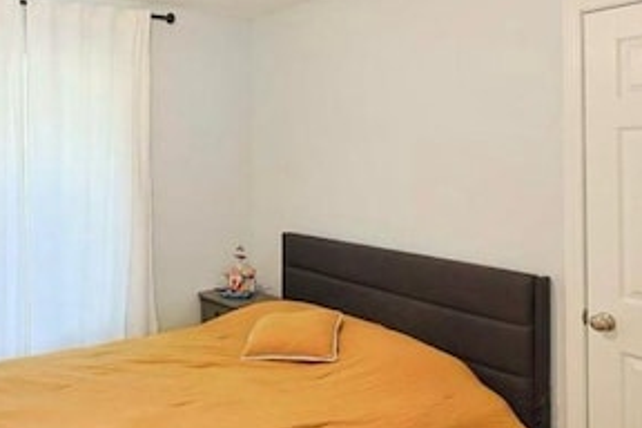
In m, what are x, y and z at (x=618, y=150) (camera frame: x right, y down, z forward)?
(0.99, -0.24, 2.51)

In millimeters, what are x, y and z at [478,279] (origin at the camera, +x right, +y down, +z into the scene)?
(604, 255, 2862)

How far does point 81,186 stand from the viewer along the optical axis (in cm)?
336

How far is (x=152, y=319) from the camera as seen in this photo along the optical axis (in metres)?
3.67

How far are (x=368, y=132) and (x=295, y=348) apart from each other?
123cm

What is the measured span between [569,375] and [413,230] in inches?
34.0

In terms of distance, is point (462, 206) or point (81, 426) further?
point (462, 206)

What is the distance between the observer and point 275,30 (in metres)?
3.97

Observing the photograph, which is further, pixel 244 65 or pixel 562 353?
pixel 244 65

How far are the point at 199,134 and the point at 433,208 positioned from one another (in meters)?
1.59

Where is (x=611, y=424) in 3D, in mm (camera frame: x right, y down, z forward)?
(972, 724, 2625)

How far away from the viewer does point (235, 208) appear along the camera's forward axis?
4.18 m

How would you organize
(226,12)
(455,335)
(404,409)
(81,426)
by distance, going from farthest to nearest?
(226,12)
(455,335)
(404,409)
(81,426)

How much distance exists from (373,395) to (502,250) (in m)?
0.87

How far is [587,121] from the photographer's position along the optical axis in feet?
8.50

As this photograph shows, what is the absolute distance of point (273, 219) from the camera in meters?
4.07

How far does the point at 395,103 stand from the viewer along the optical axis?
10.8 feet

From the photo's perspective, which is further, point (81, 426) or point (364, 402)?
point (364, 402)

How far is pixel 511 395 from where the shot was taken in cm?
275

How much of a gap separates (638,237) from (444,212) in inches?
30.9

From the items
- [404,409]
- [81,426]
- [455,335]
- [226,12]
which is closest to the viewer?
[81,426]

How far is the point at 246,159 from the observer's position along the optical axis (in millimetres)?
4213

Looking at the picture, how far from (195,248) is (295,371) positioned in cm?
152
